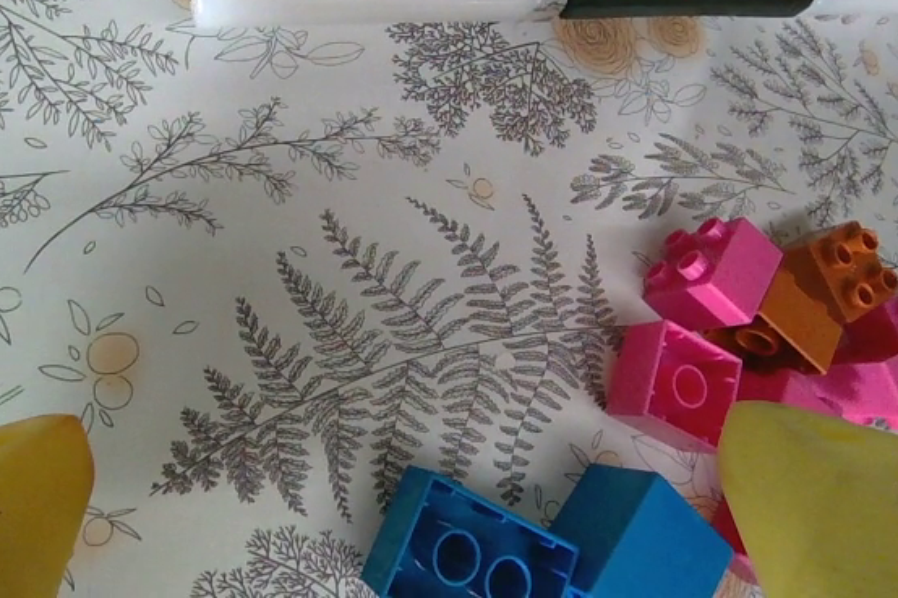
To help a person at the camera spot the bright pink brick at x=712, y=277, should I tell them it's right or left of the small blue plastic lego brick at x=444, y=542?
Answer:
Right
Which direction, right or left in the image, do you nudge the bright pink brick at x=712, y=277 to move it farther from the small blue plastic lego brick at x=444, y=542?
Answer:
Right
